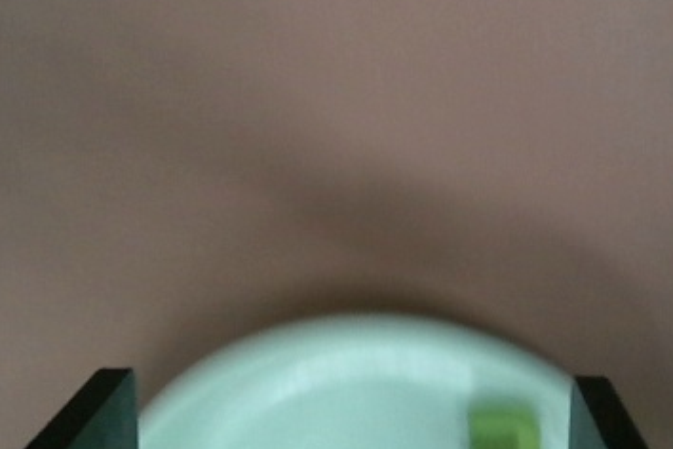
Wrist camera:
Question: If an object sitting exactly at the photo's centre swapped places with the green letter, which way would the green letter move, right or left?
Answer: Left

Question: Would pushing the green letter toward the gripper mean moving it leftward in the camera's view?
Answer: Yes

